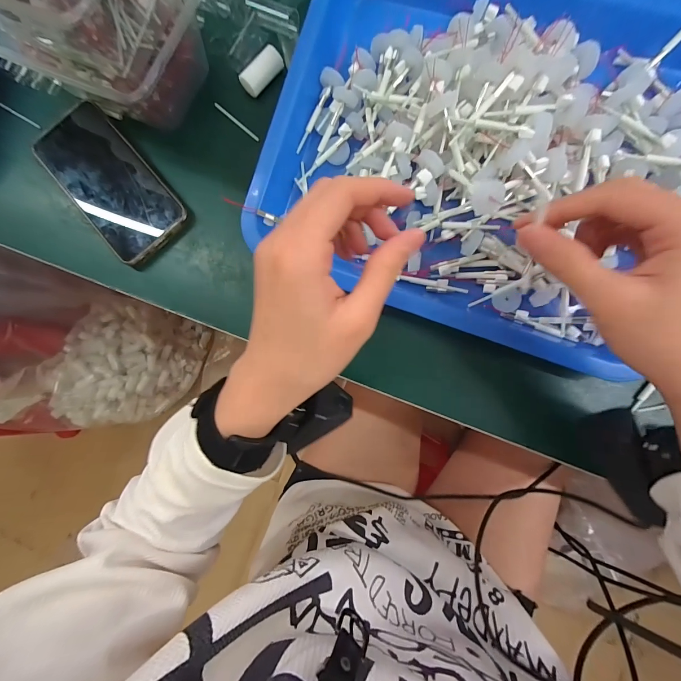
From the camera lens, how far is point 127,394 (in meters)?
0.830

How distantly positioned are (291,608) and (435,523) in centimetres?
25.5

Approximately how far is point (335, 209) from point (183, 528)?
0.774 feet

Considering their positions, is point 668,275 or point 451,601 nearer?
point 668,275

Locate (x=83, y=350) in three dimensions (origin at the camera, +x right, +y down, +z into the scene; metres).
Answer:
(-0.642, 0.023, 0.840)

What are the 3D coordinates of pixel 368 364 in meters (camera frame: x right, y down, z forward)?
(0.024, 0.021, 0.297)

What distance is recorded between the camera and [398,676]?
187mm

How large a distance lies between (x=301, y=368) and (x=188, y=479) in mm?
114

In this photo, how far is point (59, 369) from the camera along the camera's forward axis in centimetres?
77.9

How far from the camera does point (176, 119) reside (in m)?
0.324

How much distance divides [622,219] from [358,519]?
338mm

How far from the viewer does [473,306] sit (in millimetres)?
269

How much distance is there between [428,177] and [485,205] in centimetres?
5.3

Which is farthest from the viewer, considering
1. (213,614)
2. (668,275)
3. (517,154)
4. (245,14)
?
(245,14)

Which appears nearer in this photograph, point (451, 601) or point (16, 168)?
point (451, 601)

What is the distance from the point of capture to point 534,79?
21.2 cm

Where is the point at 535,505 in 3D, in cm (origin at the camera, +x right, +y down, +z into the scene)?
(24.4, 20.6, 42.3)

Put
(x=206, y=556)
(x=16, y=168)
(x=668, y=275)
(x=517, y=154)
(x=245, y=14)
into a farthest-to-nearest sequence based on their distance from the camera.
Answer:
(x=16, y=168)
(x=245, y=14)
(x=206, y=556)
(x=517, y=154)
(x=668, y=275)

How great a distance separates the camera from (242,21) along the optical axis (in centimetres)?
31.5

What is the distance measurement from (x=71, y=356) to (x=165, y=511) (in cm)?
79.0

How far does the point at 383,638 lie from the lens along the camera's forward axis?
251 millimetres

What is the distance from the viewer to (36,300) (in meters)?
0.759

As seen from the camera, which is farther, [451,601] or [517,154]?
[451,601]
